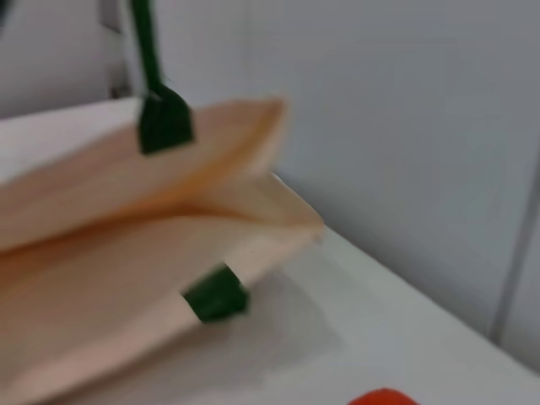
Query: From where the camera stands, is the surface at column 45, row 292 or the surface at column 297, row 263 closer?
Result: Pretty sure it's the surface at column 45, row 292.
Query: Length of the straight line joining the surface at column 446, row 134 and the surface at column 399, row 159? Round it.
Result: Around 0.07m.
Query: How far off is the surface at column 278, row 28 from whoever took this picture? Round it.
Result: Its depth is about 0.60m.
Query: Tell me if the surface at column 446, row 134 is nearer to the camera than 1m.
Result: Yes.
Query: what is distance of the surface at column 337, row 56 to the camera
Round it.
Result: Looks like 0.54m.
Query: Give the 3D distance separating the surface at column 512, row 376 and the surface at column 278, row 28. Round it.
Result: approx 0.44m
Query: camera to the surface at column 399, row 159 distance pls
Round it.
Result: Roughly 0.52m.
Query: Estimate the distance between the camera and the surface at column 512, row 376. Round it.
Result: 0.44m from the camera.
